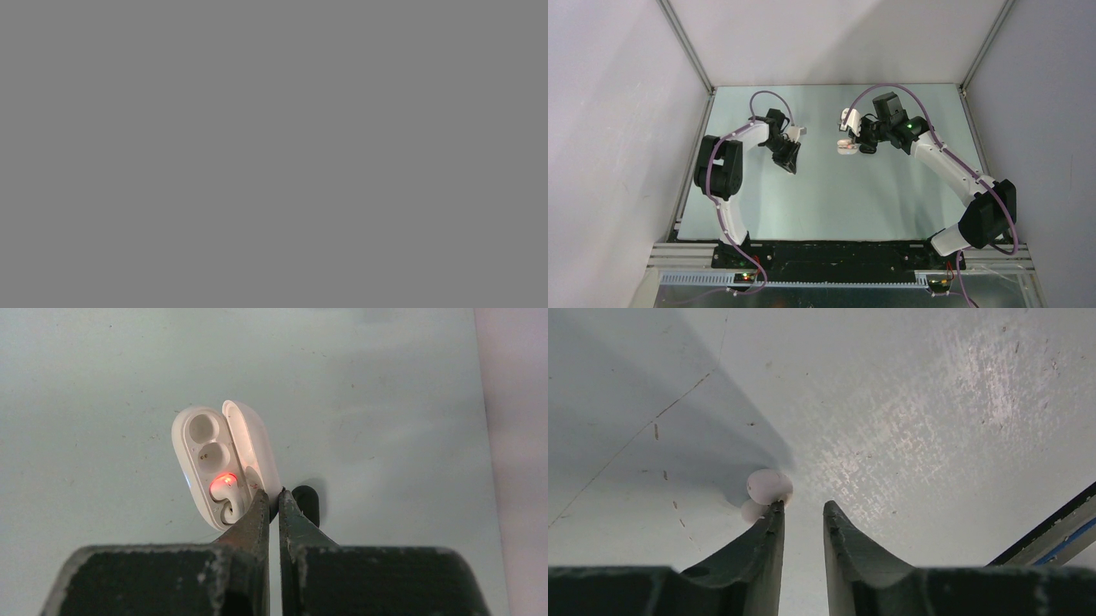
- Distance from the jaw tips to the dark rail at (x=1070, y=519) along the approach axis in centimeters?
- 9.1 centimeters
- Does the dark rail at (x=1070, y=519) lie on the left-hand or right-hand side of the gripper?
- Right
